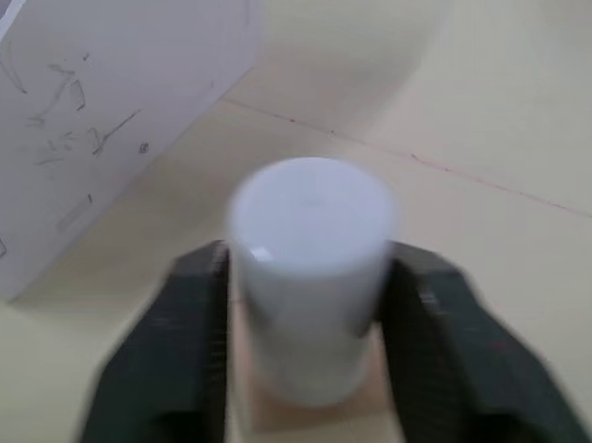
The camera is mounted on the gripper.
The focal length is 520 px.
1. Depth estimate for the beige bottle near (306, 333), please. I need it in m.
0.087 meters
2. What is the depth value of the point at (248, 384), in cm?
10.3 centimeters
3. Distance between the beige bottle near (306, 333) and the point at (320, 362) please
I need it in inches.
0.3 inches
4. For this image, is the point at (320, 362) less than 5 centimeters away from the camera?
no
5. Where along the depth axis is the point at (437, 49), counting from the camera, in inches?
11.7 inches
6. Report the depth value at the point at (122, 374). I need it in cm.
6.4 centimeters
